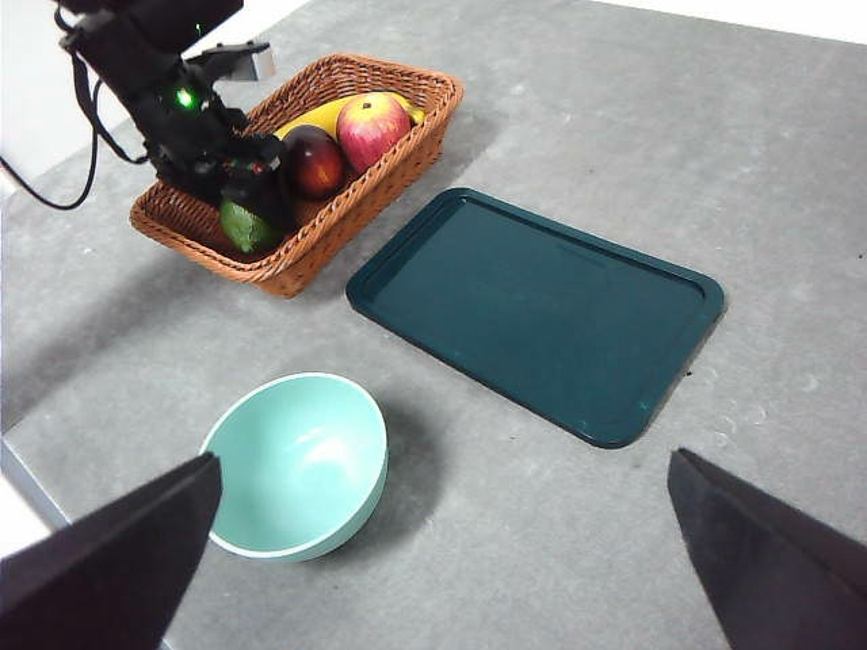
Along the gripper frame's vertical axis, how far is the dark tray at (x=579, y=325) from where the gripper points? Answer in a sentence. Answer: For the arm to point straight at the dark tray at (x=579, y=325), its up/down shift in the tool frame is 0.094 m down.
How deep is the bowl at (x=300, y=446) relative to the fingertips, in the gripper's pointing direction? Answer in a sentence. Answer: Ignoring sideways offset, the bowl at (x=300, y=446) is ahead of the fingertips along the gripper's pointing direction by 0.258 m.
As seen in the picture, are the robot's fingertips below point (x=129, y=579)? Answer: No.
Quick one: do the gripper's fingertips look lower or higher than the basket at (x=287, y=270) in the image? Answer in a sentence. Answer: In the image, the gripper's fingertips appear lower than the basket at (x=287, y=270).
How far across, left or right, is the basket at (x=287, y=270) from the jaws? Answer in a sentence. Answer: The lateral move that lines the hand up with the basket at (x=287, y=270) is 0.127 m to the left.
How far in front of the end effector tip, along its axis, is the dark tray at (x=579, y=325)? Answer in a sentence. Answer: To be level with the dark tray at (x=579, y=325), the gripper must still advance 0.317 m.
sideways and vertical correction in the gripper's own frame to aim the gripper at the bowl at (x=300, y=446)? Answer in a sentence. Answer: Aligning the claw with the bowl at (x=300, y=446) in the end effector's frame takes 0.100 m to the left and 0.160 m down.
